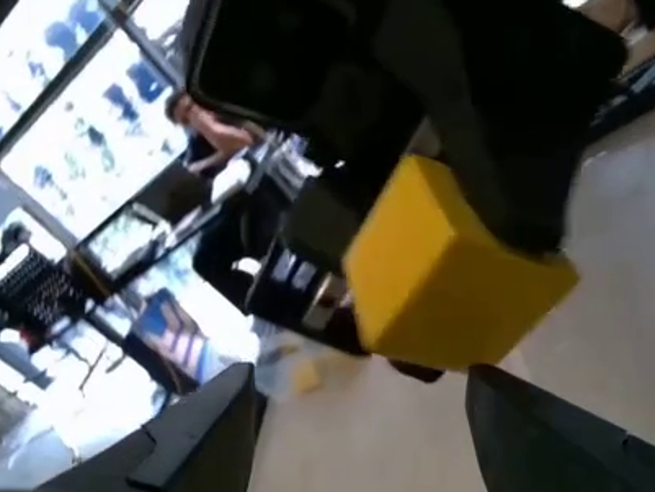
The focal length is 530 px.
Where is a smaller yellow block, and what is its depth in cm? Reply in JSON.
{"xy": [451, 295], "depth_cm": 9.6}
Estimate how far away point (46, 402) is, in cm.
456.8
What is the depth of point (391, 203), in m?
0.11
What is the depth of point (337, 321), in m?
0.22
